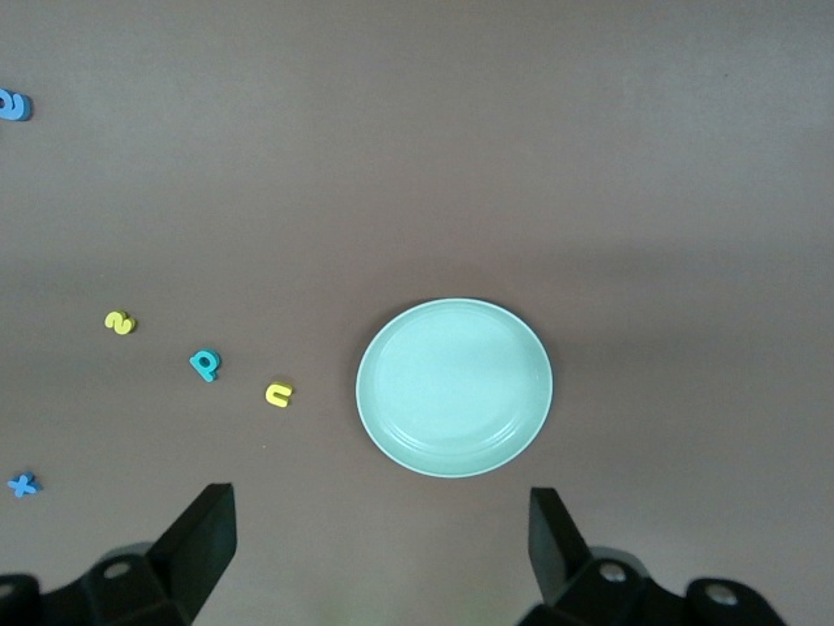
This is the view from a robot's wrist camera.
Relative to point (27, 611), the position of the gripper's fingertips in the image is higher.
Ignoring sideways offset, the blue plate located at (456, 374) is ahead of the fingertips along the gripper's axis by 359 mm.
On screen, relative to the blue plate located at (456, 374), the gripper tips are lower.
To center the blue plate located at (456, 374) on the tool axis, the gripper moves 52 mm right and 44 mm down.
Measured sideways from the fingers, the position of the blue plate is 52 mm right.
